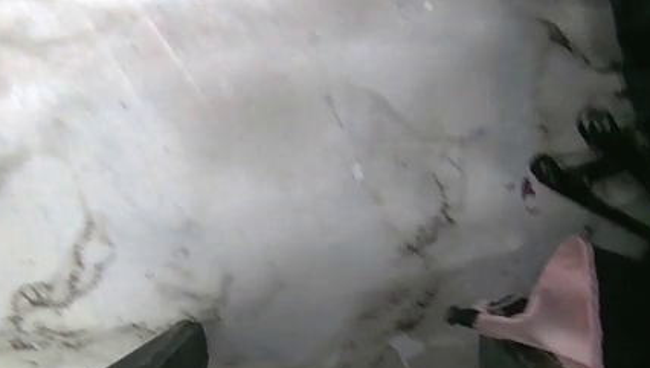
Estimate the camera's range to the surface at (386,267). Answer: 15.2 centimeters
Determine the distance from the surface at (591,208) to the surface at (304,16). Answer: 7.8 centimeters
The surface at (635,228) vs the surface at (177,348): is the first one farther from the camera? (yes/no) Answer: yes
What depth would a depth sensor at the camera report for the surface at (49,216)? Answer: 14.8 centimeters
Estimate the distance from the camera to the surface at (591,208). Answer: 15.1 centimeters
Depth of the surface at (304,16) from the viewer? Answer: 14.3 centimeters
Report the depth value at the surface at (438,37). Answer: 14.5 centimeters
